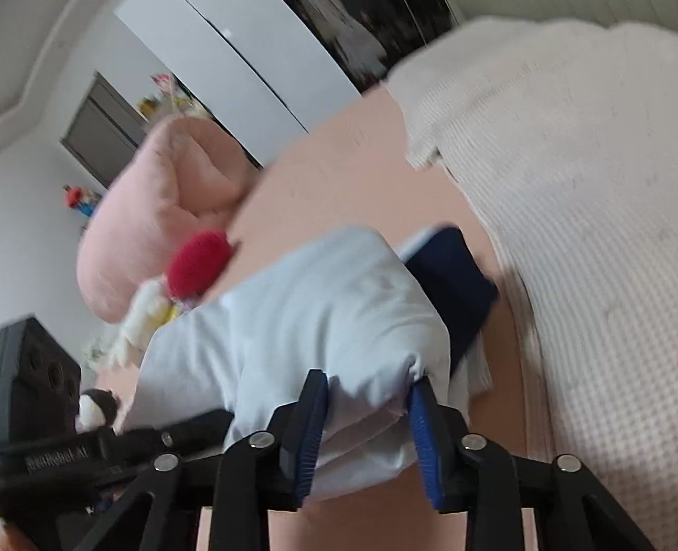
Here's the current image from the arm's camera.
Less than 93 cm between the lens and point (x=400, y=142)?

yes

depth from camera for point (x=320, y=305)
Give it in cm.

Judging by eye, point (x=320, y=305) is 15.9 cm from the camera.

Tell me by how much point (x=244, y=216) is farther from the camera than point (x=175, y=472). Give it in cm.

Compared with point (x=175, y=472), point (x=244, y=216) is farther from the lens by 79.2 cm.

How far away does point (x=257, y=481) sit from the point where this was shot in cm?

The image puts point (x=257, y=481) at a depth of 6.1 cm.

